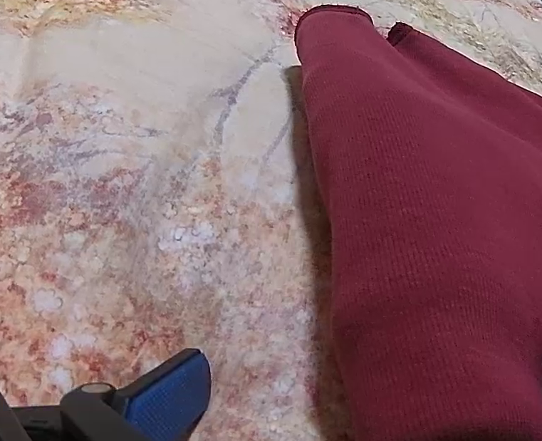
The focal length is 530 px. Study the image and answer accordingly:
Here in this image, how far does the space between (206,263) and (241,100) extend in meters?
0.116

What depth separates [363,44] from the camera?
0.266 meters

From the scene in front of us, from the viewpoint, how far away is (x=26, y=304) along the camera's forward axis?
138mm

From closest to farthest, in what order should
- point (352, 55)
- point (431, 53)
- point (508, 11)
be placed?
point (352, 55), point (431, 53), point (508, 11)

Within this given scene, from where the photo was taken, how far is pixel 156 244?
177 millimetres

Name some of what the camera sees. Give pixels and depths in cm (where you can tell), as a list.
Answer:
- dark red knit garment [466,208]
- floral bedspread [16,94]: 20.2 cm

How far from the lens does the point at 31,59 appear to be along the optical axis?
0.225 meters

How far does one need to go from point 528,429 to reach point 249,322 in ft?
0.299

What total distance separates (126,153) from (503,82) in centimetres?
21.9

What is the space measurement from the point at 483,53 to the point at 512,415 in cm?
49.3

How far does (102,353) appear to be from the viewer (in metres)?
0.137

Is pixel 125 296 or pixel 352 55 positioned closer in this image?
pixel 125 296

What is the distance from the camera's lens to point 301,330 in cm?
16.7

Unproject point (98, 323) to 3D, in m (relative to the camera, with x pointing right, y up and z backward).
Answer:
(-0.050, -0.029, -0.145)

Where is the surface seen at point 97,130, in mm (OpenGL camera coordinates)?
(-70, 35, -201)

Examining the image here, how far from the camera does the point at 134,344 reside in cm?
14.5

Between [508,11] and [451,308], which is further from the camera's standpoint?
[508,11]

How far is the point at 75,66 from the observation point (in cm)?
23.0
